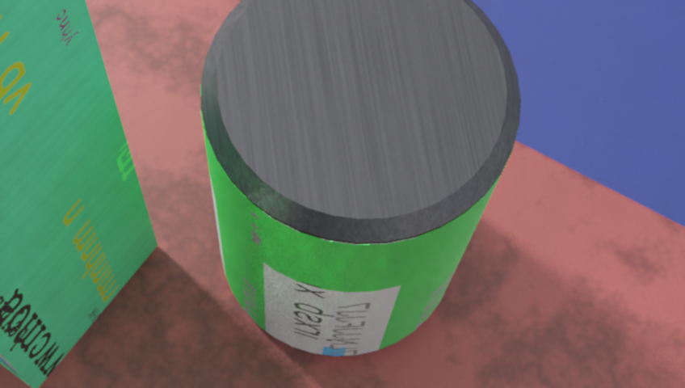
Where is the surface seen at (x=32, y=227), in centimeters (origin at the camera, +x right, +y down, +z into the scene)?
(-7.2, 0.8, 25.6)

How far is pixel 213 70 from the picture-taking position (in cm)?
24.9

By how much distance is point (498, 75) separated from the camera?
0.825ft

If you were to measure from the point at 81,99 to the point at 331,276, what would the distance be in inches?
2.82

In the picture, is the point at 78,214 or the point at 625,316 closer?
the point at 78,214

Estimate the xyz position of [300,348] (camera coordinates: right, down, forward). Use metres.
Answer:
(-0.013, 0.047, 0.331)

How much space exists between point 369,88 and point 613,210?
14.3 cm

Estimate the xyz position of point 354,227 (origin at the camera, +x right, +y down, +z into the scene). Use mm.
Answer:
(3, 7, 237)

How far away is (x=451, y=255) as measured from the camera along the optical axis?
276mm

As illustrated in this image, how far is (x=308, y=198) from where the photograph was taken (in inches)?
9.34

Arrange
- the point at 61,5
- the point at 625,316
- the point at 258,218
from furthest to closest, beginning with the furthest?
the point at 625,316, the point at 258,218, the point at 61,5

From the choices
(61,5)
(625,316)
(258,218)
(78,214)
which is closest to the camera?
(61,5)

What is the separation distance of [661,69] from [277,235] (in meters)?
1.133

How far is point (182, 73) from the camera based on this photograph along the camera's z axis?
371 millimetres

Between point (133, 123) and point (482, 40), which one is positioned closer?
point (482, 40)

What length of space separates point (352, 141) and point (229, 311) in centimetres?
11.5

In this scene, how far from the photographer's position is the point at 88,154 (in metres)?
0.259

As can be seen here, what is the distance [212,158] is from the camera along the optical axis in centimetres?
25.3

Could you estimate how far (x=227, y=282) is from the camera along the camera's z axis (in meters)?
0.344

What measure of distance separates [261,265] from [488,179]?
0.066 m

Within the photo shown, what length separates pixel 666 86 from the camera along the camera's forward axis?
129.0 centimetres

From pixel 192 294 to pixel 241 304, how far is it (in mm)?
18

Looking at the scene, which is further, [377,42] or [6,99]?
[377,42]
